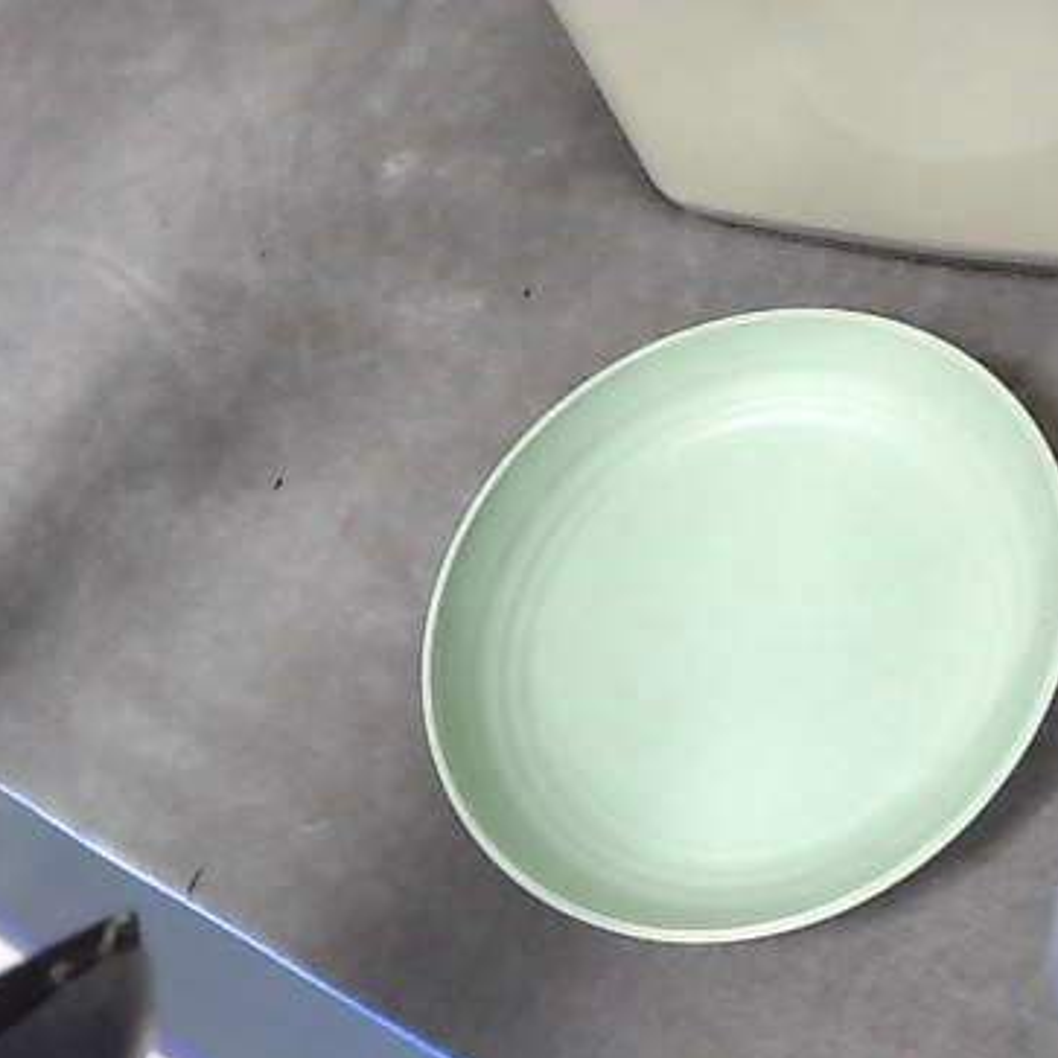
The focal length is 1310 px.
[INFO] the pale mint-green plate measured width: 19.8 centimeters.
